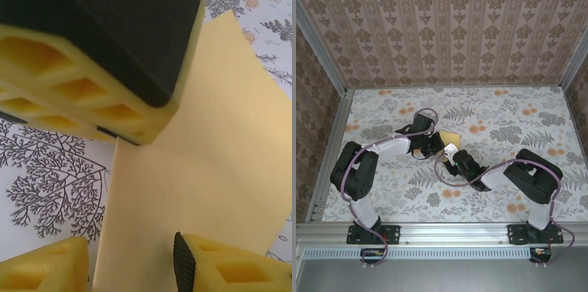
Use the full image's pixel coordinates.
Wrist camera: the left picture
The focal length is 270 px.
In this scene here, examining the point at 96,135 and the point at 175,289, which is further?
the point at 175,289

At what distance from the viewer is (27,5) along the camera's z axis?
0.095ft

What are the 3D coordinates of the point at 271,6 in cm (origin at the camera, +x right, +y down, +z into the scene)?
(11.9, -13.3, 26.0)

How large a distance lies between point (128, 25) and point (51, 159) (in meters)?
0.107

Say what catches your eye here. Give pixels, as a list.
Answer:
- paper (217, 152)

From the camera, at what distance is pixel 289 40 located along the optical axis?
0.769 feet

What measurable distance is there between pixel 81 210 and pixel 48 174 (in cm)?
2.4

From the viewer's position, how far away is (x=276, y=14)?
25.4cm

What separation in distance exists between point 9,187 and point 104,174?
0.147 ft

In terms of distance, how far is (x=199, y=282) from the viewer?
6.9cm

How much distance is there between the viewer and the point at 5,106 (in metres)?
0.063

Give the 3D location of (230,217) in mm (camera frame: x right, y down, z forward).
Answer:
(39, 33, 126)

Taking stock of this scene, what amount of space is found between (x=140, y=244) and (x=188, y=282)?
0.027 metres

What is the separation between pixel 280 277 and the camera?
0.210 feet

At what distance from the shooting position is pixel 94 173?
0.435 ft

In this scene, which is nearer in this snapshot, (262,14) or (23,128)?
(23,128)

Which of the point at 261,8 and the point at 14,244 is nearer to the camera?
the point at 14,244

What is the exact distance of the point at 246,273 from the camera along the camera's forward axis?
74mm
